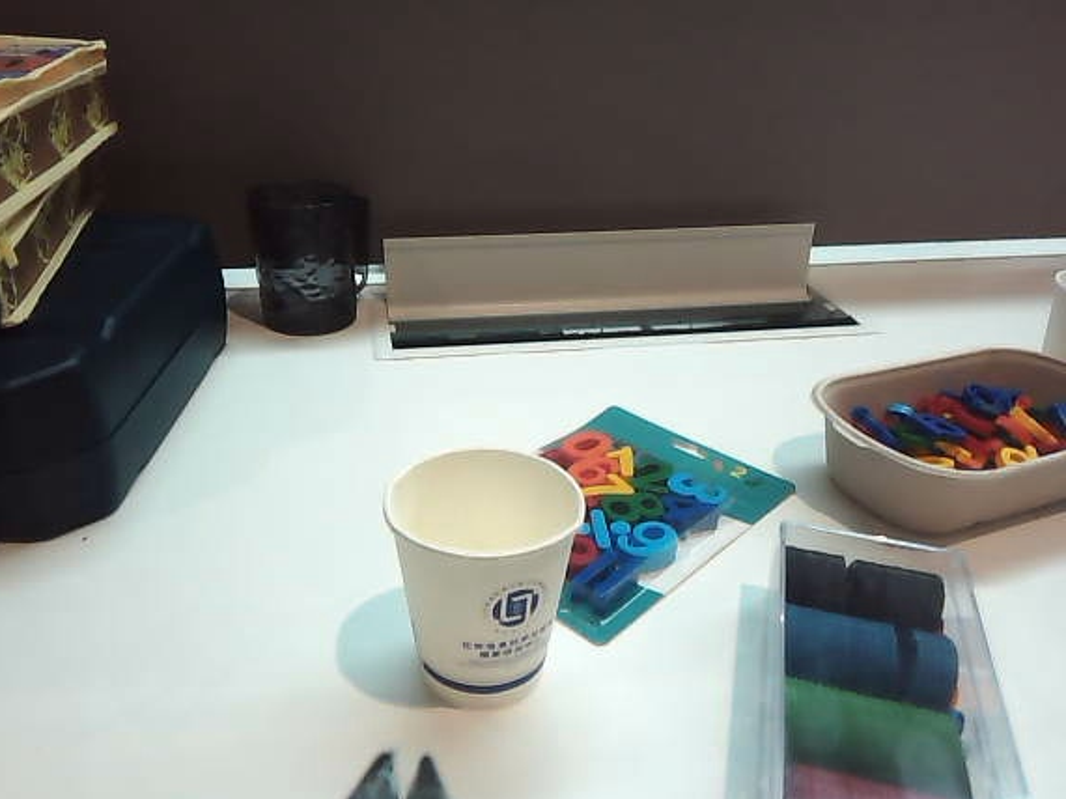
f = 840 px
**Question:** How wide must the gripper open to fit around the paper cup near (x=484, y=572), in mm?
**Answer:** 63 millimeters

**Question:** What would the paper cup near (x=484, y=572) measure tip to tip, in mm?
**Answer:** close to 98 millimeters

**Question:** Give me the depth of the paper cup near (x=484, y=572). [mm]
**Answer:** About 292 millimeters.

